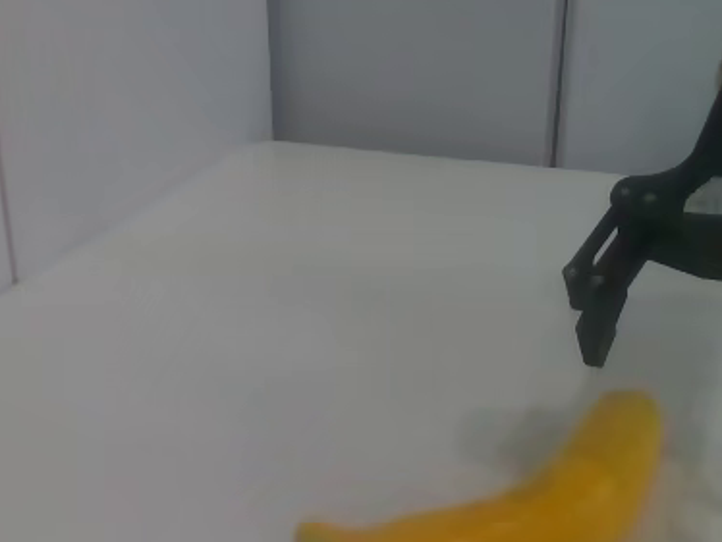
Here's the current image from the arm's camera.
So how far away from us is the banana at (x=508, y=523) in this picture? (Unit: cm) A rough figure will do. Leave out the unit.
43
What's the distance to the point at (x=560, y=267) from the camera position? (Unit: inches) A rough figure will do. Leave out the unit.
28
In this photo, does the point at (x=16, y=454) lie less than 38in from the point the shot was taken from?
Yes
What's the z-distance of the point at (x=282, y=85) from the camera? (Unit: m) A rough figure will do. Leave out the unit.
1.01
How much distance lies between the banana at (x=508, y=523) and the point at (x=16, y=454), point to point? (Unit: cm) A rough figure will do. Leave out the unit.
23
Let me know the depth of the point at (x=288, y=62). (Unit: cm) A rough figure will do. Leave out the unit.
100
